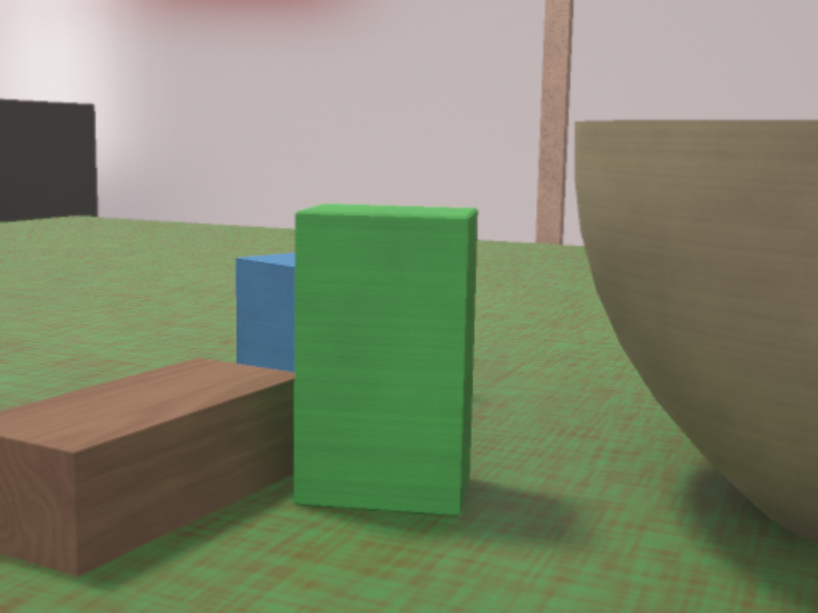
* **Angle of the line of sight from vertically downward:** 81 degrees
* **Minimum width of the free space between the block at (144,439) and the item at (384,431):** 0.2 in
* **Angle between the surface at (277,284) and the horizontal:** 90 degrees
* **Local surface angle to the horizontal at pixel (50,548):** 90 degrees
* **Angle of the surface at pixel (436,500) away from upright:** 0 degrees
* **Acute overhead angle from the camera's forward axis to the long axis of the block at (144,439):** 28 degrees
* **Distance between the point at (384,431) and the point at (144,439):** 2.8 in
